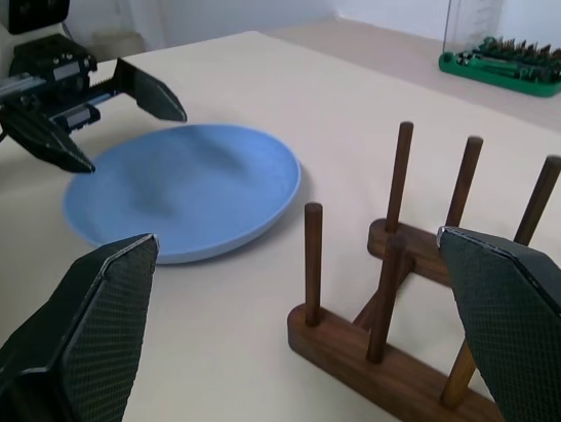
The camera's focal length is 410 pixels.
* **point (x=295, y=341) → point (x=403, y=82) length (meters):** 0.461
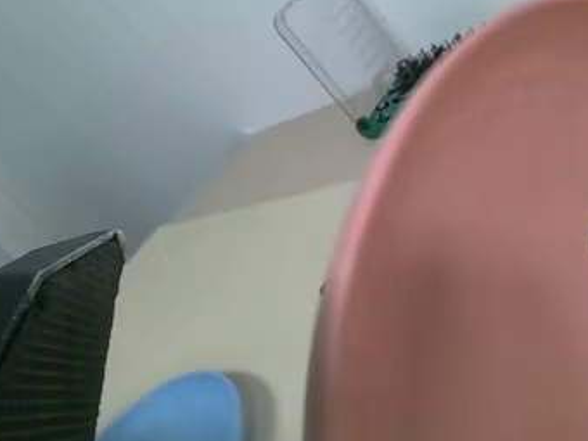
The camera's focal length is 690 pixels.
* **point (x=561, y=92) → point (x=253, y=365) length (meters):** 0.407
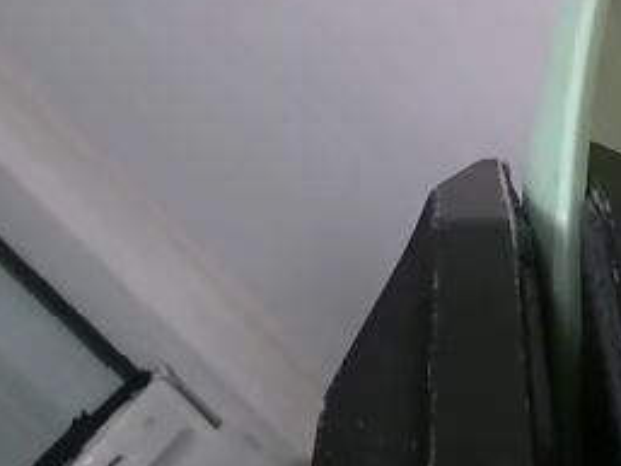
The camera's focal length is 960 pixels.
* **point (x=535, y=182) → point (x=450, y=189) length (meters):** 0.008
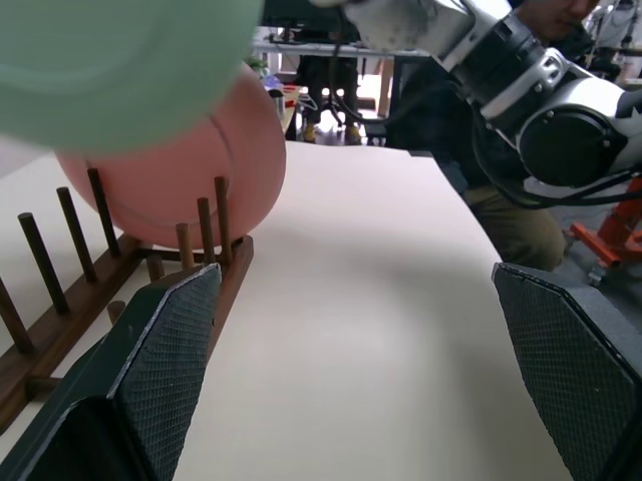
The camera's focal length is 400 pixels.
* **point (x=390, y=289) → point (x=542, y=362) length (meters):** 0.267
